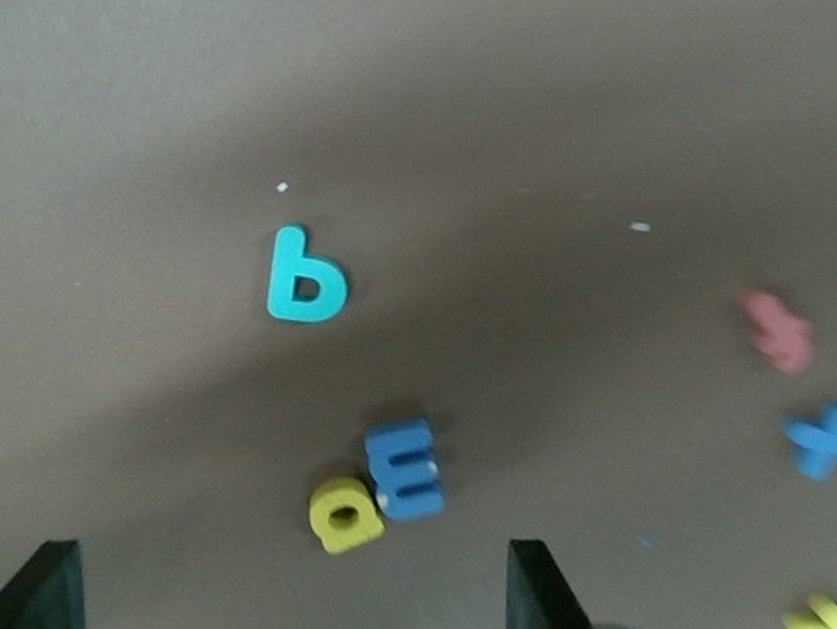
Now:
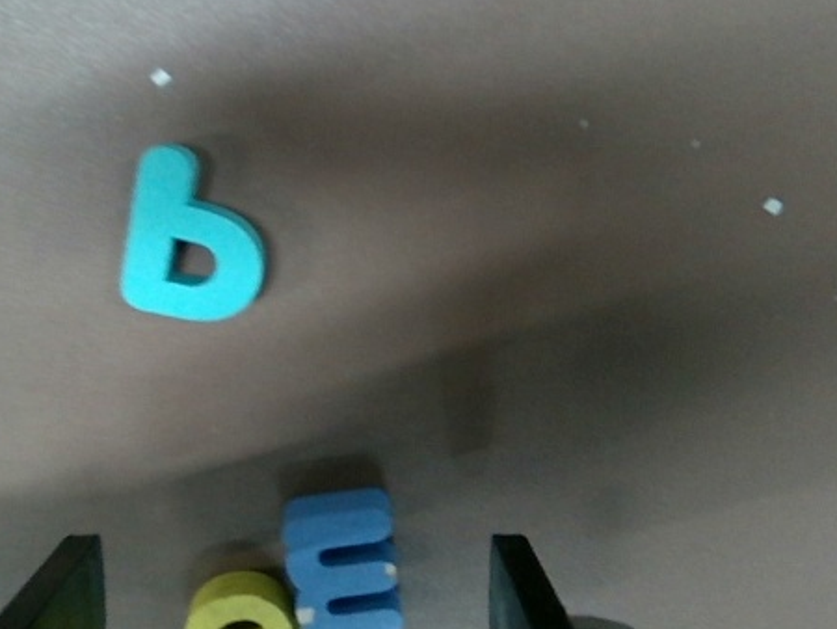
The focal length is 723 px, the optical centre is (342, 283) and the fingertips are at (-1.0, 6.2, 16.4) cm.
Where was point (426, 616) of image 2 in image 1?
[459, 498]
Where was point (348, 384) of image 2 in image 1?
[399, 352]
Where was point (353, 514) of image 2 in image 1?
[407, 432]
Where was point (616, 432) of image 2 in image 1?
[565, 367]
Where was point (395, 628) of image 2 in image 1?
[439, 507]
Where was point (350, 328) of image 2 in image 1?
[398, 319]
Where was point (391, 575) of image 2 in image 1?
[433, 471]
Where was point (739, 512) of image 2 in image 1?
[650, 413]
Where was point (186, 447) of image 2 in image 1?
[304, 398]
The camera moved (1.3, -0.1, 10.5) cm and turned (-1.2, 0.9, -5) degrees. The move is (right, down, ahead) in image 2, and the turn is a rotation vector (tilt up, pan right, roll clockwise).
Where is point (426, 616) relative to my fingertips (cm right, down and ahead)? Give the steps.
Match in image 1: (459, 498)
Lens distortion: small
With the camera's turn undone = (459, 498) rotated by (1.2, -0.9, 5) degrees = (428, 490)
Disparity in y = 490 - 616 = -126 px
Pixels from centre = 490 - 283 = 207 px
Depth = (focal length * move down - pixels from centre * move ahead) / disparity = (723 * (-0.1) - 207 * 10.5) / (-126) = (-72.3 - 2173.5) / (-126) = -2245.8 / (-126) = 17.8 cm
Right of the camera = (x - centre x) * depth / focal length = (426 - 342) * 17.8 / 723 = 2.1 cm
Down from the camera = (y - centre y) * depth / focal length = (616 - 283) * 17.8 / 723 = 8.2 cm
Offset = (right, down, depth) - fingertips = (2.1, 8.2, 17.8) - (-1.0, 6.2, 16.4) = (3.1, 2.0, 1.4) cm
Between the fingers? no
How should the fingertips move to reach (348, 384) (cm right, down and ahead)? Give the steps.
Match in image 1: (399, 352)
Lens distortion: small
With the camera's turn undone = (399, 352) rotated by (1.2, -0.9, 5) degrees = (382, 341)
Disparity in y = 341 - 384 = -43 px
Pixels from centre = 341 - 283 = 58 px
Depth = (focal length * move down - pixels from centre * move ahead) / disparity = (723 * (-0.1) - 58 * 10.5) / (-43) = (-72.3 - 609) / (-43) = -681.3 / (-43) = 15.8 cm
Right of the camera = (x - centre x) * depth / focal length = (348 - 342) * 15.8 / 723 = 0.1 cm
Down from the camera = (y - centre y) * depth / focal length = (384 - 283) * 15.8 / 723 = 2.2 cm
Offset = (right, down, depth) - fingertips = (0.1, 2.2, 15.8) - (-1.0, 6.2, 16.4) = (1.1, -4.0, -0.6) cm
Between the fingers? no
